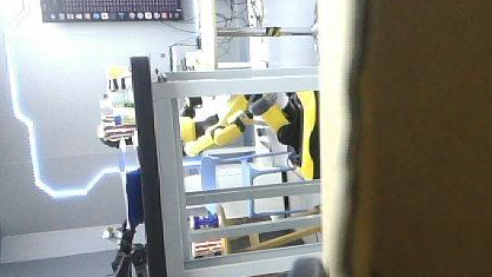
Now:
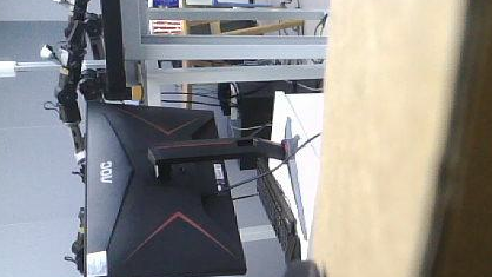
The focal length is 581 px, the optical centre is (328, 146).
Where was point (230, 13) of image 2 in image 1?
[267, 225]
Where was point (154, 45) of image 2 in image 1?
[196, 269]
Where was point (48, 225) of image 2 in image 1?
out of view
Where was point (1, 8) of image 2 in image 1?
[54, 246]
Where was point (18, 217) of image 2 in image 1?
out of view
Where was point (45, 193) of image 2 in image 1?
out of view
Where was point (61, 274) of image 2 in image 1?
out of view
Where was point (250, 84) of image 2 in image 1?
out of view
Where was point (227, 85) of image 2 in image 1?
out of view
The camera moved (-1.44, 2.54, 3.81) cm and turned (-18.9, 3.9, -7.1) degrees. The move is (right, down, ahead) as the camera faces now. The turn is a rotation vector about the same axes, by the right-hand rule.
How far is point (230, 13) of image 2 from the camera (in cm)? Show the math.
Same point in image 1: (267, 225)
Lens distortion: small
Without the rotation = (267, 225) rotated by (18.9, -3.9, 7.1) degrees = (228, 21)
Shift in y = 21 - 13 = 8 px, too small to triangulate
Estimated depth ≈ 297.4 cm
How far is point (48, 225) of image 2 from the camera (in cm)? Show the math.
Same point in image 1: out of view, so can't triangulate
Estimated depth ≈ 334.7 cm
